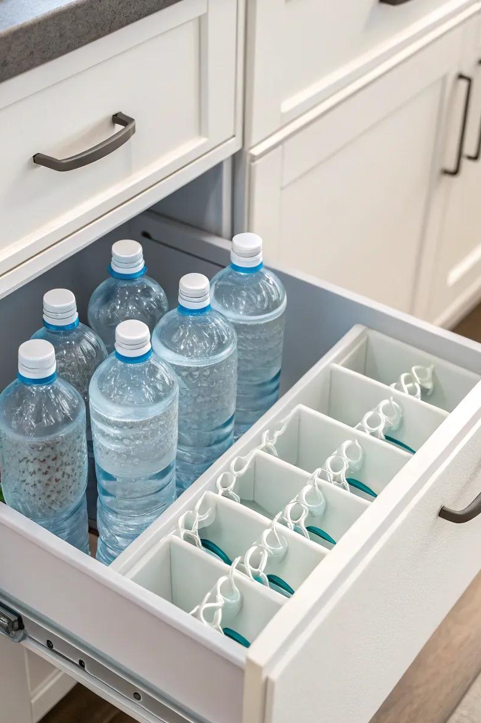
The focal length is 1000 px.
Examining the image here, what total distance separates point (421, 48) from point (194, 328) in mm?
559

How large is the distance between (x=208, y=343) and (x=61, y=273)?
0.32 meters

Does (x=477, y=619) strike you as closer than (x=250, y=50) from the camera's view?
No

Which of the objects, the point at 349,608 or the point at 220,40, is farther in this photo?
the point at 220,40

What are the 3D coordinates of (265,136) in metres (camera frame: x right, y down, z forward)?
(0.03, -0.25, 1.10)

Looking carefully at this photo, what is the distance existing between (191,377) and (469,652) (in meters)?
0.64

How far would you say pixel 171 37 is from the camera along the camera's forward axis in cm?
92

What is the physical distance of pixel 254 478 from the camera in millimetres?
967

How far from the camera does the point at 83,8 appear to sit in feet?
2.56

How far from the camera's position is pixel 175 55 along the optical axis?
3.08 feet

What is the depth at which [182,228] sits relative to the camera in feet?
3.84

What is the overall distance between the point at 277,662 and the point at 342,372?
46 cm

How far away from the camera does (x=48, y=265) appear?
0.88 meters

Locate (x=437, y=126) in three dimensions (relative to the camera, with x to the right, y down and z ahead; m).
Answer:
(0.29, -0.34, 1.47)

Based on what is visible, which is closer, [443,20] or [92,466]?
[92,466]

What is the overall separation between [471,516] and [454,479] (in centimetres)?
4

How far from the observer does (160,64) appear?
3.04 ft

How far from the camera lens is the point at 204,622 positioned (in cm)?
79

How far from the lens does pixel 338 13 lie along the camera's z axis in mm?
1135

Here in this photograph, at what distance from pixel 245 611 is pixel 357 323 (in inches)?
15.4

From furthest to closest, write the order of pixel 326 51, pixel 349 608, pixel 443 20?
pixel 443 20, pixel 326 51, pixel 349 608

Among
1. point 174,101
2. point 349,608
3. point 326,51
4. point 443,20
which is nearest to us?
point 349,608

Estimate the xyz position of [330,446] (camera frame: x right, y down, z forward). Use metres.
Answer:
(0.09, 0.09, 1.00)
